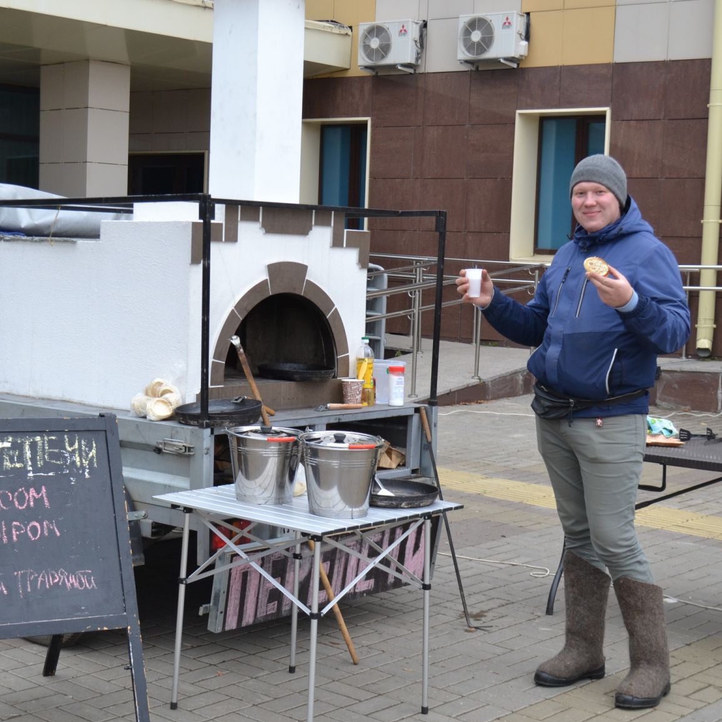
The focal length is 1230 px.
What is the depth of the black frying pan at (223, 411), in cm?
539.8
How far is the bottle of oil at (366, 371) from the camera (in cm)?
626.2
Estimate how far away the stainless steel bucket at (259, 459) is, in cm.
474.6
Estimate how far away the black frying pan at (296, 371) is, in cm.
610.5
